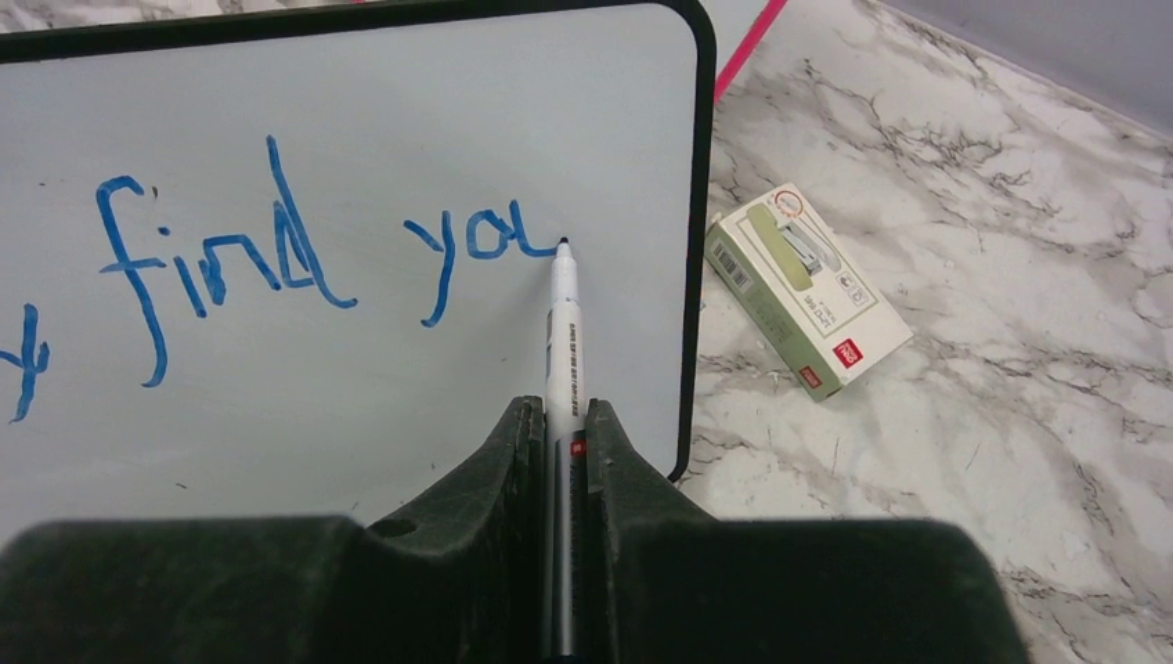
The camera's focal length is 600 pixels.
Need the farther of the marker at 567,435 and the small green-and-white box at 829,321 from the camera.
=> Probably the small green-and-white box.
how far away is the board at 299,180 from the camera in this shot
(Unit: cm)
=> That's 16.6 cm.
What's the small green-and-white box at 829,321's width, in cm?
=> It's about 6.0 cm across.
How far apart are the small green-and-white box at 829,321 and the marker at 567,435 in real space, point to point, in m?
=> Straight line: 0.222 m.
